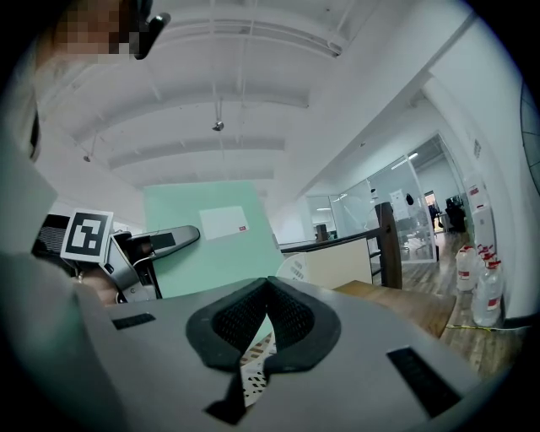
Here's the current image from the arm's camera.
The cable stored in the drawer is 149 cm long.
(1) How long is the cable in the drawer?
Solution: The cable in the drawer is 149 cm long.
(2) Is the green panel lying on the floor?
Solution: No, it's being held upright.
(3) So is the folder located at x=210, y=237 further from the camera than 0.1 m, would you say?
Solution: Yep
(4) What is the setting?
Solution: An indoor office or workspace.
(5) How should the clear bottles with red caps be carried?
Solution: Upright, with a firm grip.
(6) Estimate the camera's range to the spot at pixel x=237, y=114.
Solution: About 2.22 m
